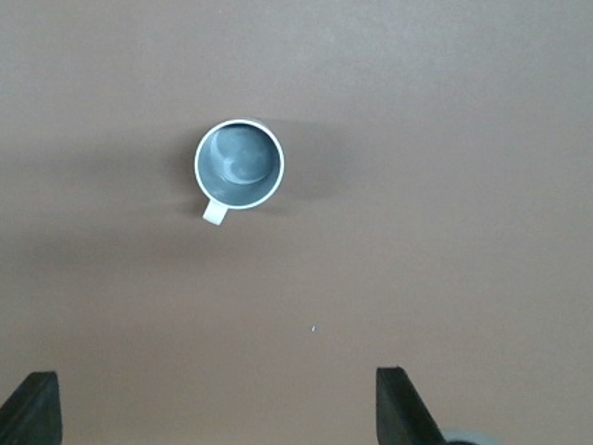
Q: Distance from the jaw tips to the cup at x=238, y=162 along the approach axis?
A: 42.8 cm.
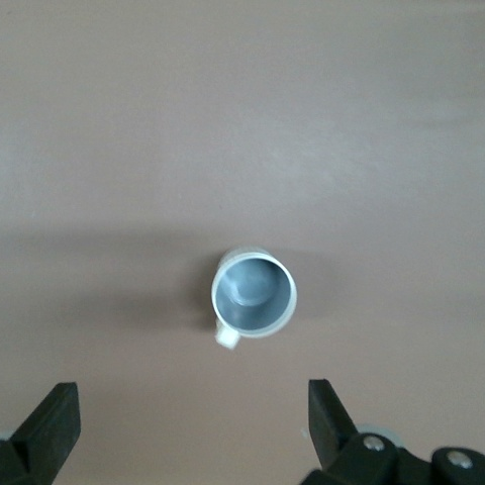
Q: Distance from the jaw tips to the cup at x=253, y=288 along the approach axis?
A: 30.8 cm.
